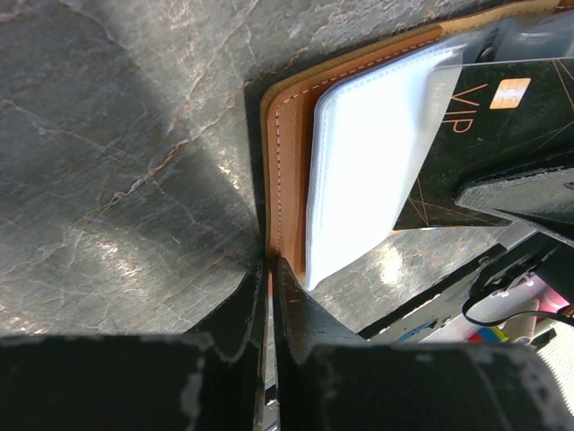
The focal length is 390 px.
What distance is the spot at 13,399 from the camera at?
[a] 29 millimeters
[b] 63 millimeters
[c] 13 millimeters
a
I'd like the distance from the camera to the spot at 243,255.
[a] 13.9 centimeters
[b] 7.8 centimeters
a
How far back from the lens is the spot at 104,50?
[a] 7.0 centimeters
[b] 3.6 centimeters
a
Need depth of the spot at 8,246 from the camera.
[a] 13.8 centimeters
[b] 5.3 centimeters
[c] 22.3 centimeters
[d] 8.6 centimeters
d
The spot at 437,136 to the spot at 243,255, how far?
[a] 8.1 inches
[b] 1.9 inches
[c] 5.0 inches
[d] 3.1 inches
d
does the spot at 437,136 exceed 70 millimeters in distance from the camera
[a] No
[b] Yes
b
